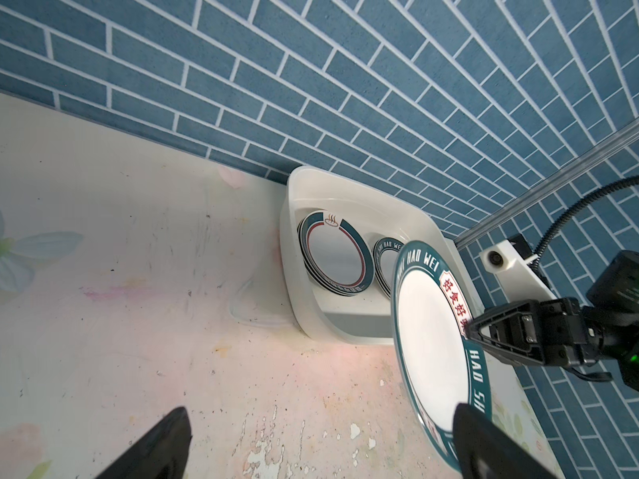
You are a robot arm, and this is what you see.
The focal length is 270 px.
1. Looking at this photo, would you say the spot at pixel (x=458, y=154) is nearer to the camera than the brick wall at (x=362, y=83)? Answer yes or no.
No.
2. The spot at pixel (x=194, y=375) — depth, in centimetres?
Approx. 31.9 cm.
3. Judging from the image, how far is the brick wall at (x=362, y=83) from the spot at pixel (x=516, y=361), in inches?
Approx. 17.6 in.
